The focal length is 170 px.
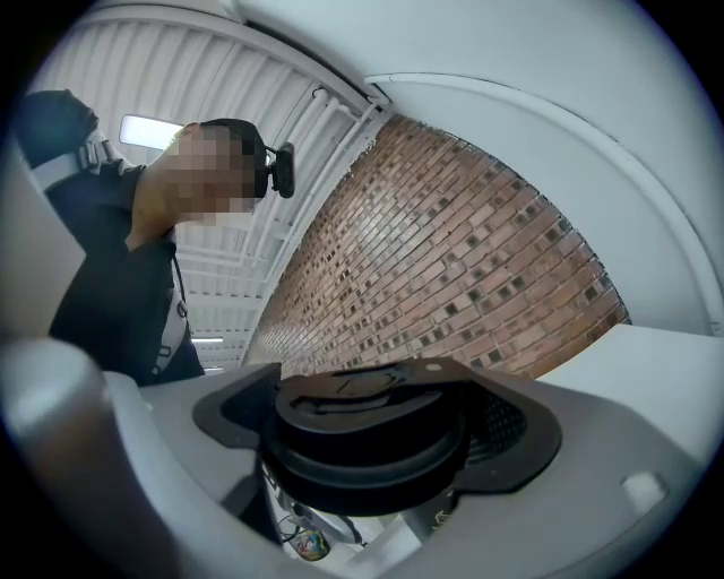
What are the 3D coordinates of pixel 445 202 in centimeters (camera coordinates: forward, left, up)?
(70.9, -37.0, 37.9)

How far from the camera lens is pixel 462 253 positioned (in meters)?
0.646

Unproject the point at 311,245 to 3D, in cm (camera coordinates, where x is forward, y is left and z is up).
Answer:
(157.8, 51.6, 37.1)

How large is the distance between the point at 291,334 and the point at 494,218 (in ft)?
6.399

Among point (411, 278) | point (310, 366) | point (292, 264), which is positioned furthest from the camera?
point (292, 264)

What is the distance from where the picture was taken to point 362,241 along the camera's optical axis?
1.075 metres

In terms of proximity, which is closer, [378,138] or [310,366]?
[378,138]

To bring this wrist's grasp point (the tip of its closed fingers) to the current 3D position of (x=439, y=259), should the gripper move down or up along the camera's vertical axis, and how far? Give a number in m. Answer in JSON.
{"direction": "up", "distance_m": 0.163}

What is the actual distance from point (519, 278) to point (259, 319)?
3.573 metres

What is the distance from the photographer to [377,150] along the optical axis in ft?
3.519

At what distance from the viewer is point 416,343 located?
2.445ft

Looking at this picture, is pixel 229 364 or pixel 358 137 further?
pixel 229 364

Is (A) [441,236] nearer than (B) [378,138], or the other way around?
(A) [441,236]

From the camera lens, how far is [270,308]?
2.362m

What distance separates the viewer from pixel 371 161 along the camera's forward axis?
1.105m

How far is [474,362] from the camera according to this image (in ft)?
1.844

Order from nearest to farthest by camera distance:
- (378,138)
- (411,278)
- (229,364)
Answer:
(411,278)
(378,138)
(229,364)

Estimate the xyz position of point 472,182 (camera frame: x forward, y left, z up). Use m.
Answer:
(0.620, -0.474, 0.453)

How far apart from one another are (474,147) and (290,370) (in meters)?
2.390

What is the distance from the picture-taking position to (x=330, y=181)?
1389 millimetres

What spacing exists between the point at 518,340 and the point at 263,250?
2.501m

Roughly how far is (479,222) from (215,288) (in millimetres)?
3736

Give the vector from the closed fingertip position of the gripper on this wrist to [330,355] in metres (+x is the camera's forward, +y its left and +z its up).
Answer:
(1.090, 0.248, -0.473)

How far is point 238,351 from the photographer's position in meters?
3.956

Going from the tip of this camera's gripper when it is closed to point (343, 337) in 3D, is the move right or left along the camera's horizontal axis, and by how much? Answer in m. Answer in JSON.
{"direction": "left", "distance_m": 0.141}

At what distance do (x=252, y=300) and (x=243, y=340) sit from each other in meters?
1.680

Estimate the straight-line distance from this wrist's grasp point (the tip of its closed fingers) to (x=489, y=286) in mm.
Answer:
657
